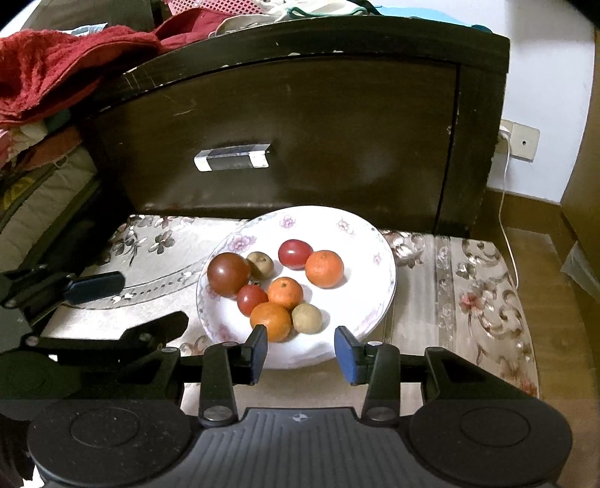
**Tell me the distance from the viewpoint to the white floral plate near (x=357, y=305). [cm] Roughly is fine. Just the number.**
23

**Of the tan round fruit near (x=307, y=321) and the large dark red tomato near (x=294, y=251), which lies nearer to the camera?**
tan round fruit

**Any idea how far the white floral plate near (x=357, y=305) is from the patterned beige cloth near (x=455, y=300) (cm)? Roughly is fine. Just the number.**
10

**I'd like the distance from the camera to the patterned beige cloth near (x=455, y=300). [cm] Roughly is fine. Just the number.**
23

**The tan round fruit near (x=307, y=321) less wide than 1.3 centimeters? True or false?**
false

